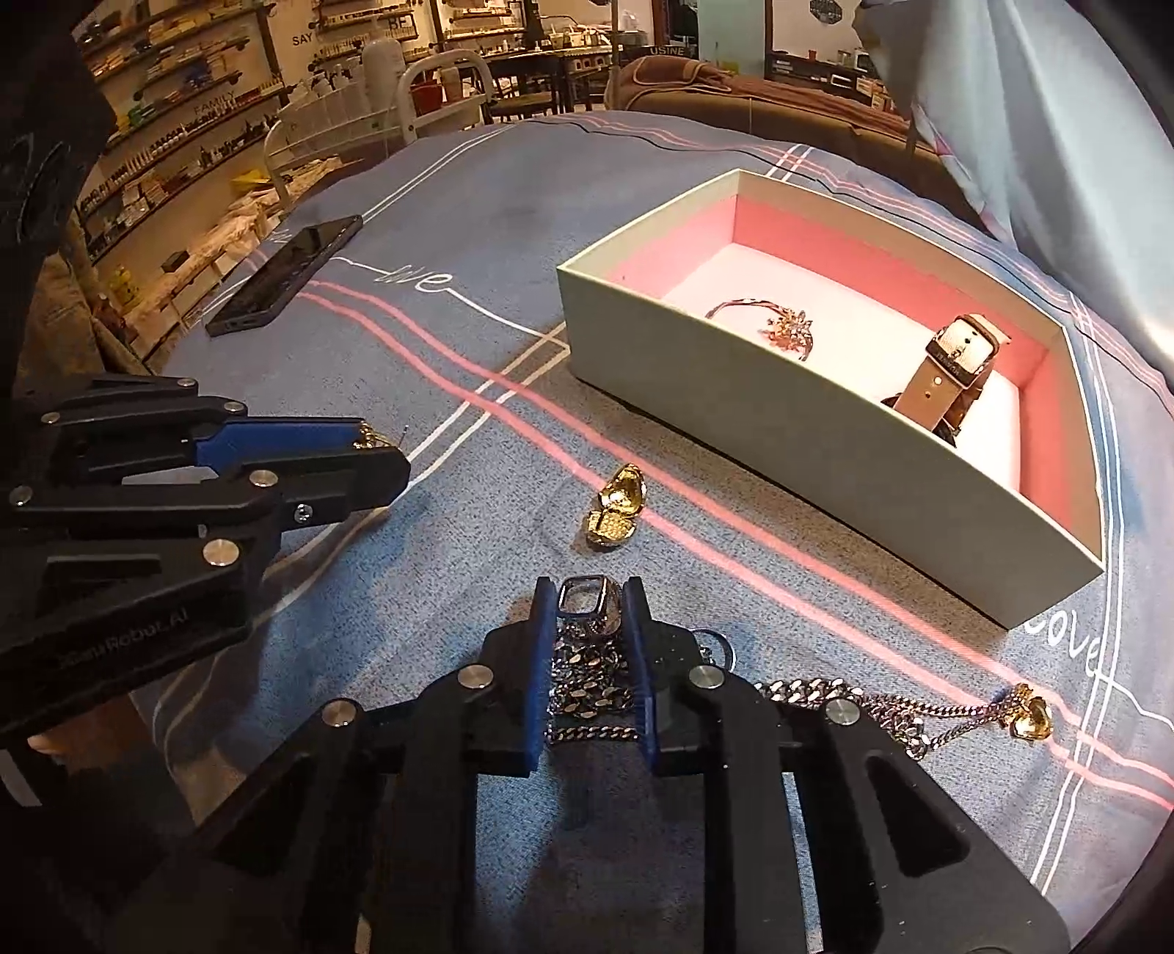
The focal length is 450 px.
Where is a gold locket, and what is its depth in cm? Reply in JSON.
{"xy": [616, 505], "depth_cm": 14.1}
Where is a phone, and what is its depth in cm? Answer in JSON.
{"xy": [290, 271], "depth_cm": 26.8}
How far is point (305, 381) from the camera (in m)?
0.188
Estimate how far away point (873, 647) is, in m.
0.108
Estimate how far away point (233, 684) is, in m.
0.105
